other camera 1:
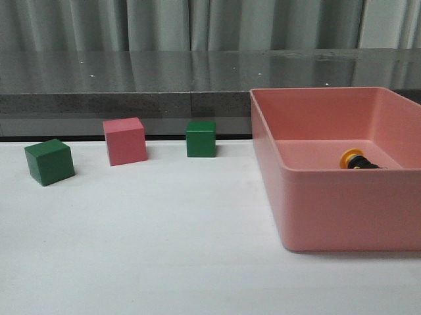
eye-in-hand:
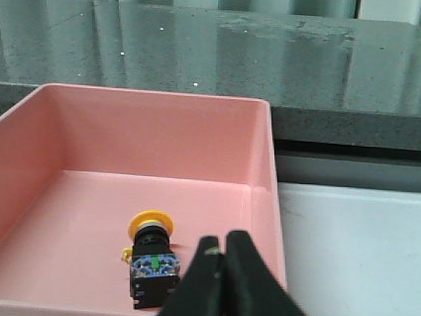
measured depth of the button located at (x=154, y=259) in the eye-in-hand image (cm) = 37.6
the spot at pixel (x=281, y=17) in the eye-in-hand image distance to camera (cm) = 104.3
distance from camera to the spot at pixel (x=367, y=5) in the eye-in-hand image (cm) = 108.4
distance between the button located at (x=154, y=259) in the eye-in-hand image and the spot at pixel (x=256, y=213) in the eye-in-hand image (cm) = 10.7
